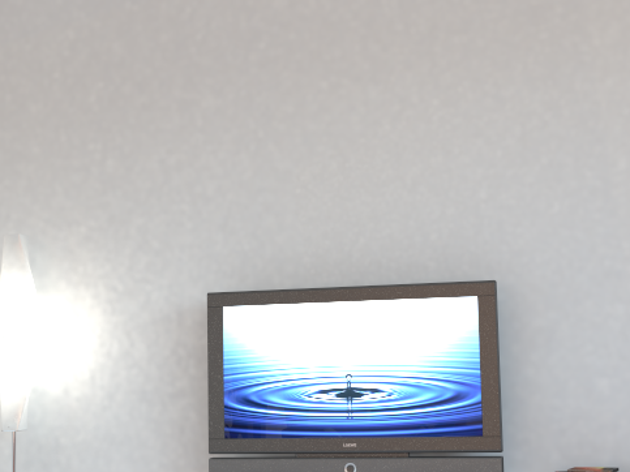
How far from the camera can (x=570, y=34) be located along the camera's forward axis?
5.38m

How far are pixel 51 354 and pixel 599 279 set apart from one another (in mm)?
2755

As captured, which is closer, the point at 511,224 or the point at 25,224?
the point at 511,224

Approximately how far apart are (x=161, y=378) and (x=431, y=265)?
57.5 inches

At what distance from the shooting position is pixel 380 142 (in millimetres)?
5571

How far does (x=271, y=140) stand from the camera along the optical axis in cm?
573

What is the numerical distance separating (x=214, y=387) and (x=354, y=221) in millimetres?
1034

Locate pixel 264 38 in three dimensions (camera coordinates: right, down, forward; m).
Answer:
(-0.25, -0.99, 5.80)

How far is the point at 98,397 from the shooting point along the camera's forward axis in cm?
582

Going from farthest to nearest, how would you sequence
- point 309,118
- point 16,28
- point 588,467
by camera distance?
point 16,28 > point 309,118 > point 588,467

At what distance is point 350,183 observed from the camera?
5590 mm

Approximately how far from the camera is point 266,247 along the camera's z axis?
567 centimetres

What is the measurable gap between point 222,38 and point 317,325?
1.59 meters

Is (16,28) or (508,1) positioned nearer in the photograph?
(508,1)

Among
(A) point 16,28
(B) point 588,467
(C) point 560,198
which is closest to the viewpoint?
(B) point 588,467

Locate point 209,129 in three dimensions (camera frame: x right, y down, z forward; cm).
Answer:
(-53, -53, 582)

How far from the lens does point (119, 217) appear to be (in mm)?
5904

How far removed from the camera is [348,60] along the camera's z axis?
566cm

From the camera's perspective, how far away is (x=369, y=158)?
5.58m

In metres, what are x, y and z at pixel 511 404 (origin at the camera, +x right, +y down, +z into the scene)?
(0.90, 0.77, 5.26)

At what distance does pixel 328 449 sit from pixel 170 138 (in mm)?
1785

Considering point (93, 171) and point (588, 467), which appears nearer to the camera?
point (588, 467)

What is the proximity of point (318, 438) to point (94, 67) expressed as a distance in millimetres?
2291
